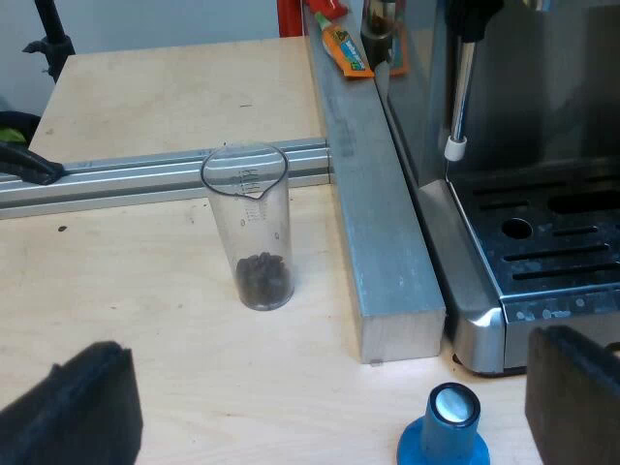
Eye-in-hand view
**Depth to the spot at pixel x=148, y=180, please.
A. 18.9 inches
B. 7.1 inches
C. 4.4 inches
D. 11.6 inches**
A. 18.9 inches

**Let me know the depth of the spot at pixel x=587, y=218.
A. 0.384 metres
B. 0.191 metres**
A. 0.384 metres

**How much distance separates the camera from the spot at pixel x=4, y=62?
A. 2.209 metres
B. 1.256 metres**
B. 1.256 metres

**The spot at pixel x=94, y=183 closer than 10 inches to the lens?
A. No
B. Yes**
A. No

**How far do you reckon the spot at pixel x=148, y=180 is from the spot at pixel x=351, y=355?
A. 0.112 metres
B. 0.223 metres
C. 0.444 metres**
B. 0.223 metres

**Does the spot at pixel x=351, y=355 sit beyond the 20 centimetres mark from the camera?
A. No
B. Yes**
B. Yes

